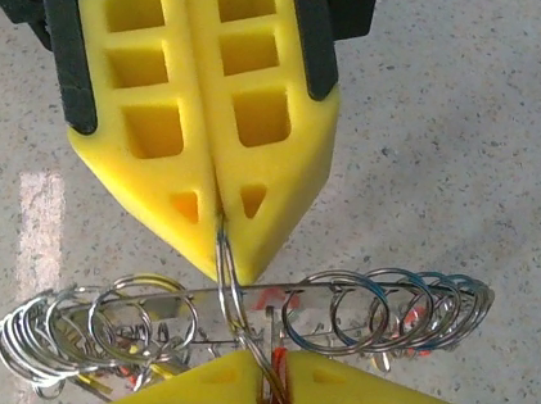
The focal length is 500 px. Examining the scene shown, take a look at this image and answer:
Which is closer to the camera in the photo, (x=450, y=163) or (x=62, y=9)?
(x=62, y=9)

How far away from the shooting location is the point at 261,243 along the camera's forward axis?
0.09m

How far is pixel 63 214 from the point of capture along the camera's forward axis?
300mm

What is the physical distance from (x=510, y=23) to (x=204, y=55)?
0.34 m

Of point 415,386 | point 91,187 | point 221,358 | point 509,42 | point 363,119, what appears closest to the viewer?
point 221,358

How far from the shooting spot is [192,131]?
0.09 m

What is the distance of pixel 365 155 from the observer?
0.32 meters

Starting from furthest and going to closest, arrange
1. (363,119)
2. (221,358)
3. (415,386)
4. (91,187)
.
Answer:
(363,119) → (91,187) → (415,386) → (221,358)

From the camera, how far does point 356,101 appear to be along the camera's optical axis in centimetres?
33.4

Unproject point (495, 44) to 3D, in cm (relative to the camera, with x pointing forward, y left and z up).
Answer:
(35.4, -16.0, 11.3)

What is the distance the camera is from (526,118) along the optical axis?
33.5 centimetres

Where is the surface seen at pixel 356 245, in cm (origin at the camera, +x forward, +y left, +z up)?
(30.1, -5.1, -2.6)

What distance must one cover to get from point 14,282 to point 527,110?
341 mm

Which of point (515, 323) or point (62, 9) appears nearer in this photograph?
point (62, 9)

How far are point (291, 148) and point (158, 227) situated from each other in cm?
2.9

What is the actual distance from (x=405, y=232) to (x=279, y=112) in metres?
0.23

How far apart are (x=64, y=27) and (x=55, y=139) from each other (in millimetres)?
246

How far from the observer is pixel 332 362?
84 millimetres

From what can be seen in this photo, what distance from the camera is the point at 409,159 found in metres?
0.32

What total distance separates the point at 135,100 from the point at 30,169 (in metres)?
0.25

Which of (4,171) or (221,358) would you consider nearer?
(221,358)

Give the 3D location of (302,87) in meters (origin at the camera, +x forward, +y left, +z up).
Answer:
(0.091, -0.006, 0.021)

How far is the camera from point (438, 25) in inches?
14.10
